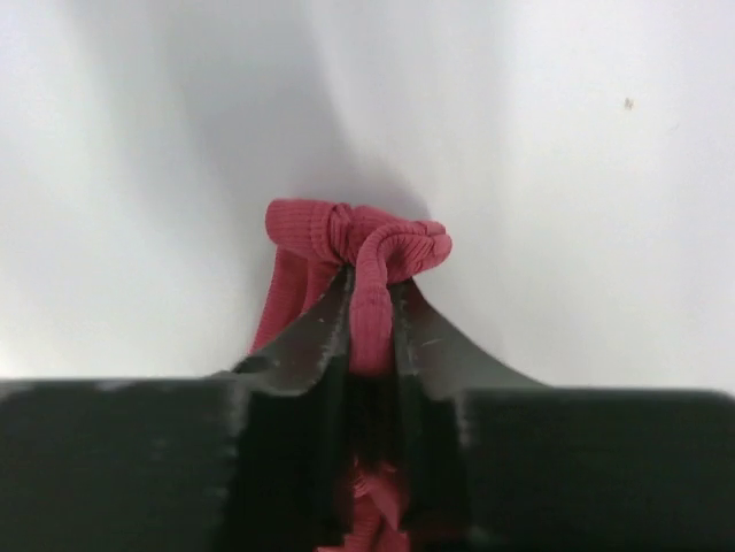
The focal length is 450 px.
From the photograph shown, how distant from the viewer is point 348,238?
0.473 ft

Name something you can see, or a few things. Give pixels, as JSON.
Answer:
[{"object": "bunched strap", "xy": [379, 270]}]

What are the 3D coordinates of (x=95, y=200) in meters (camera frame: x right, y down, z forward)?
(-0.100, -0.032, 0.170)

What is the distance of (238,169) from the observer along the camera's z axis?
168 millimetres

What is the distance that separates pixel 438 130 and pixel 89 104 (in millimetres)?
128

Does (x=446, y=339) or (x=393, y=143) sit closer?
(x=446, y=339)

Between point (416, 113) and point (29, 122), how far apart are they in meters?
0.142

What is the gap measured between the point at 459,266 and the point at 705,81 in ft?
0.366

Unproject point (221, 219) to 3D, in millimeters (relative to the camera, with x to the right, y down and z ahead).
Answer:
(-53, -25, 171)

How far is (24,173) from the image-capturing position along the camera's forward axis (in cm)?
16.8

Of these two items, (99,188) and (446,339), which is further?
(99,188)

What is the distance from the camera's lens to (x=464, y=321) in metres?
0.174

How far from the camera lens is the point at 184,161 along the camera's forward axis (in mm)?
167

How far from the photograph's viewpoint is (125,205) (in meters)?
0.170

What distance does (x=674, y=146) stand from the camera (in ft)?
0.533

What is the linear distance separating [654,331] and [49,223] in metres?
0.238

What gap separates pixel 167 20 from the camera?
158mm
